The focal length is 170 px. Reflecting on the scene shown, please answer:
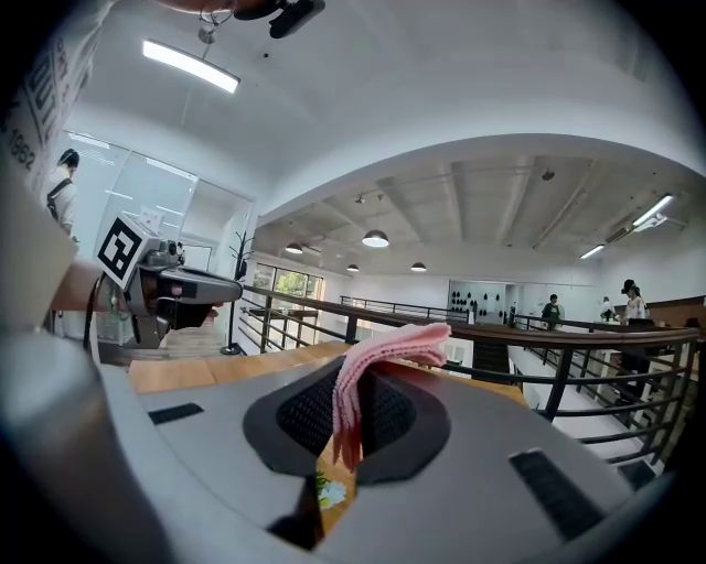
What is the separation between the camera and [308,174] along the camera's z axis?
5.883 ft

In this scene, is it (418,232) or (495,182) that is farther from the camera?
(418,232)

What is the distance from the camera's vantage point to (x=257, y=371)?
477 millimetres

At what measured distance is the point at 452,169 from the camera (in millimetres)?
2458

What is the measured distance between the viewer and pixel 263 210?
2411mm

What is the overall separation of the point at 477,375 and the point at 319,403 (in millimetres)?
918

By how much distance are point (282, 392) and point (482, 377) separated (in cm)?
94.7

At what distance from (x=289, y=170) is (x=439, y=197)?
312.7 centimetres

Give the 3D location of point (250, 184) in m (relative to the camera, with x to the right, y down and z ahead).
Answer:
(-1.652, -1.487, 2.228)

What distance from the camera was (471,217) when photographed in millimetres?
3627

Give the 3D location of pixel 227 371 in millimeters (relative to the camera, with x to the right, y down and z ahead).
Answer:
(-408, 307, 421)

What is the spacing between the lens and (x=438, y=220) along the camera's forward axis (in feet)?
13.72

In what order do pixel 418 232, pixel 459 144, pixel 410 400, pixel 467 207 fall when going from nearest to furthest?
1. pixel 410 400
2. pixel 459 144
3. pixel 467 207
4. pixel 418 232

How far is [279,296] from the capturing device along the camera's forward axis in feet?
5.64

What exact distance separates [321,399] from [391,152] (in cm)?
148.5

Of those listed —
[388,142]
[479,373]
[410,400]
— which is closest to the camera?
[410,400]

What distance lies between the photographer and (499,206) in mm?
2885

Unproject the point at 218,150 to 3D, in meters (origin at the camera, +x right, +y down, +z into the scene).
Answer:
(-2.029, -1.907, 1.723)

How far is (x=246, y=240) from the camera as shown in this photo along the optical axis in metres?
2.19

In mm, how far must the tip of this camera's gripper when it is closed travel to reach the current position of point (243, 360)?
640

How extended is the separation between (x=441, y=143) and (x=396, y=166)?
0.39m

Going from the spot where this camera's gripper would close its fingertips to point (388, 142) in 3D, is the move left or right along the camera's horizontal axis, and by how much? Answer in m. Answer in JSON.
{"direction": "right", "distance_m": 0.292}

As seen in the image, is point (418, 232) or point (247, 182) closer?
point (247, 182)

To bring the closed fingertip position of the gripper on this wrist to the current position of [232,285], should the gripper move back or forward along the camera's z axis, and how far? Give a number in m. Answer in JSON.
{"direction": "forward", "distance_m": 0.084}

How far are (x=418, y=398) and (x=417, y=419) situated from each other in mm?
12

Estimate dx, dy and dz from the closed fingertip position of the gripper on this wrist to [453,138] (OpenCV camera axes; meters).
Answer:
(0.668, -0.976, 0.710)

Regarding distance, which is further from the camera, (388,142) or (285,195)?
(285,195)
